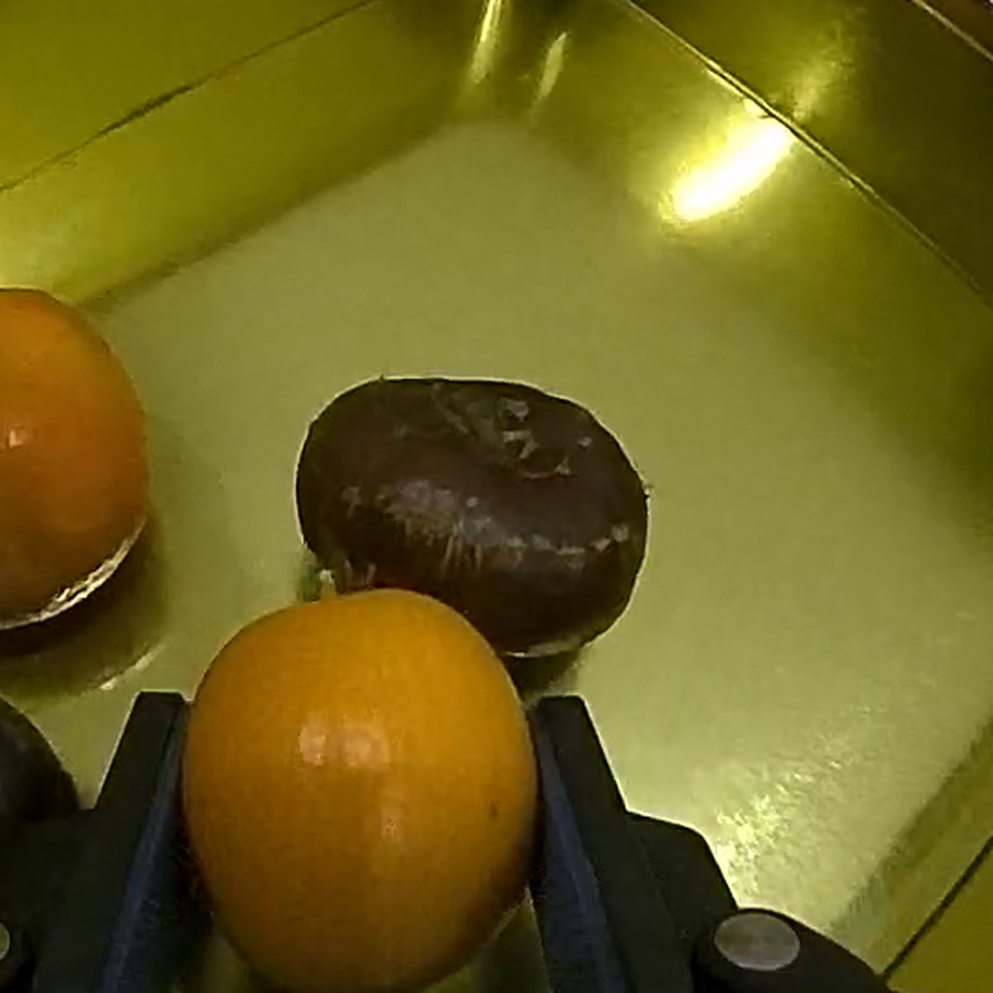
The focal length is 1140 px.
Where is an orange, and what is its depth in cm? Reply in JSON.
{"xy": [359, 771], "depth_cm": 9.4}
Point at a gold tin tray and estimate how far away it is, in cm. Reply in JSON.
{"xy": [502, 67], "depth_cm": 19.6}
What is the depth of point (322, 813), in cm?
9.4
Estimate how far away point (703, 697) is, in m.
0.14
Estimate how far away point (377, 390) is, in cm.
13.2
